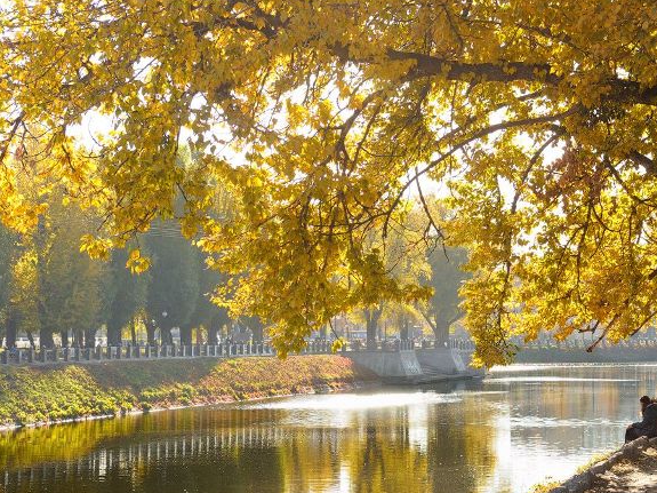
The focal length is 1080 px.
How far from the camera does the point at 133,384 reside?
51.9m

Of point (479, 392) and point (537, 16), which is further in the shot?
point (479, 392)

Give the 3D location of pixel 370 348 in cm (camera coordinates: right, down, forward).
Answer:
(307, 738, 7864)

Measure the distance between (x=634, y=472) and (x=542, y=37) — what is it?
31.2ft

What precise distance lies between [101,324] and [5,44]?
49.9m

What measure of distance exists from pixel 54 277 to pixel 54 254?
116cm

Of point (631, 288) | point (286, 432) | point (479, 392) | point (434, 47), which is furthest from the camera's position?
point (479, 392)

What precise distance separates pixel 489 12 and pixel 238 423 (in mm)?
33819

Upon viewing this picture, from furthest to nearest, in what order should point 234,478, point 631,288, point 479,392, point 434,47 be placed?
point 479,392 > point 234,478 > point 631,288 > point 434,47

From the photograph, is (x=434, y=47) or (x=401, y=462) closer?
(x=434, y=47)

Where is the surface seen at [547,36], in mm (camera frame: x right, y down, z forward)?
(2425, -2325, 11917)

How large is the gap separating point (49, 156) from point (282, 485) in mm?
15669

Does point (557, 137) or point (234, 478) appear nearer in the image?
point (557, 137)

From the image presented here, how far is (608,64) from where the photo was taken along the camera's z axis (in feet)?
36.8

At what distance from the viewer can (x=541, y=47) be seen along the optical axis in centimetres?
1270

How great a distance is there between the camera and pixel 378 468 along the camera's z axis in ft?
98.7

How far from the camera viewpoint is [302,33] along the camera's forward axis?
34.9 ft

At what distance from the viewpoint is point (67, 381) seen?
48090 millimetres

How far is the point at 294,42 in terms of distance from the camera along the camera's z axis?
10.8 metres

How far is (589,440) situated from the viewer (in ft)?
115

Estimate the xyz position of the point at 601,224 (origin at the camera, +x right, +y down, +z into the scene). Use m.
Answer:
(4.02, -0.32, 15.84)

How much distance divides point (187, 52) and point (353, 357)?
65.9 m

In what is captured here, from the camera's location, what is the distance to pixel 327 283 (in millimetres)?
11421
